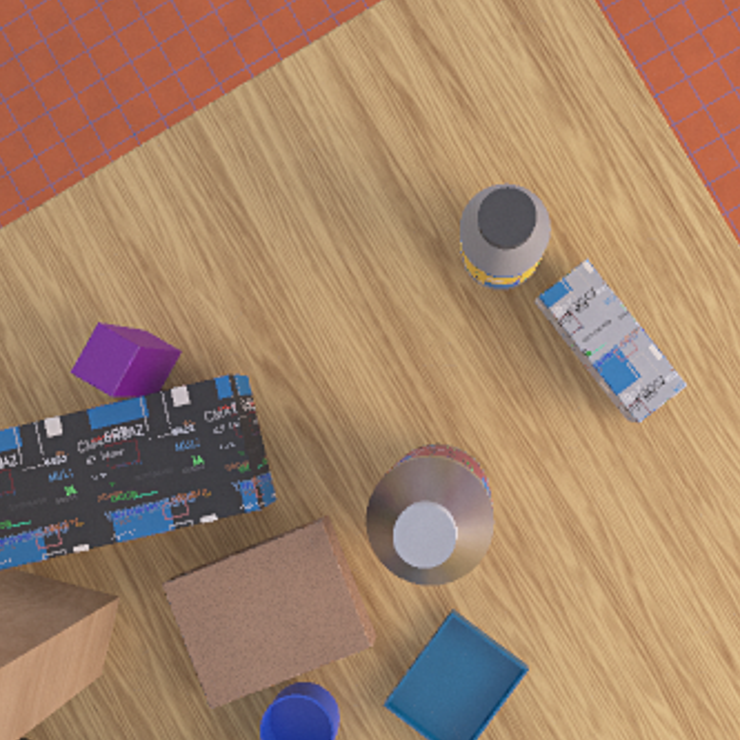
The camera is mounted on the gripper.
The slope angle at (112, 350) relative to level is 1 deg.
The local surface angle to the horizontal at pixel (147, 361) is 90 deg.
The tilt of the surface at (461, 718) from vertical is 90 deg.
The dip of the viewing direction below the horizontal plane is 83 deg.
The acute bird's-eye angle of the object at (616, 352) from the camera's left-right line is 52 deg.
